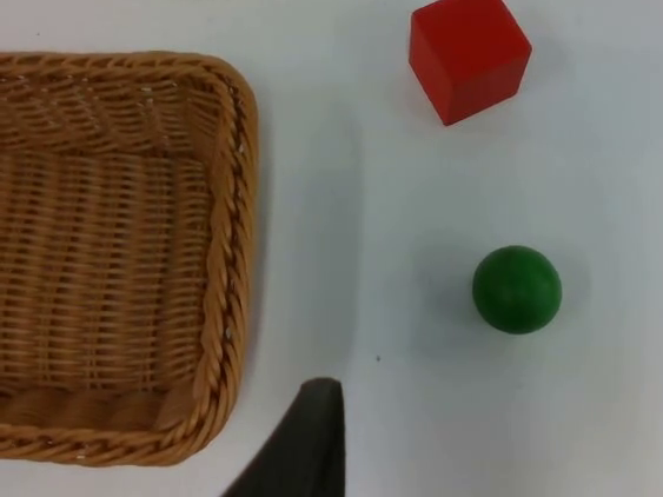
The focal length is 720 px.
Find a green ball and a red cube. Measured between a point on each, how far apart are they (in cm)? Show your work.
Green ball: at (517, 289), depth: about 34.4 cm
Red cube: at (470, 50), depth: about 37.9 cm
Difference in the image plane: about 12.5 cm
Depth difference = 37.9 - 34.4 = 3.5 cm
Total distance = sqrt(difference in the image plane^2 + depth difference^2) = sqrt(12.5^2 + 3.5^2) = 13.0 cm
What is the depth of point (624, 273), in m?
0.387
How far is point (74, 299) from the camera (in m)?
0.371
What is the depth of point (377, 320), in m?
0.379
